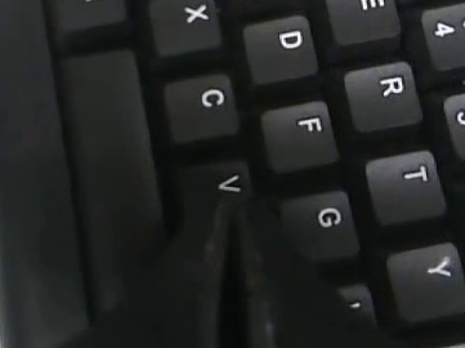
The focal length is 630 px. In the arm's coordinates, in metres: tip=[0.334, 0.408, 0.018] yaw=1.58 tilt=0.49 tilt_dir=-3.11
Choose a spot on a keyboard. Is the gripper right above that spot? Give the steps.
Keyboard: pixel (366, 10)
Where the gripper would land: (230, 273)
Gap right in the image ≈ 0.029 m
Gap up in the image ≈ 0.055 m
Image right, in the arm's axes = (cos(yaw), sin(yaw)) = (cos(1.58), sin(1.58)) = (-0.009, 1.000)
Image up, in the arm's axes = (-sin(yaw), cos(yaw)) = (-1.000, -0.009)
Move = gap right × image right + gap up × image up = 0.029 × (-0.009, 1.000) + 0.055 × (-1.000, -0.009) = (-0.055, 0.029) m
New position = tip + move = (0.334, 0.408) + (-0.055, 0.029) = (0.279, 0.437) m
Distance to move = √((-0.055)² + 0.029²) = 0.062 m
Lined up (within 0.02 m)? 0.062 ≥ 0.02, so no
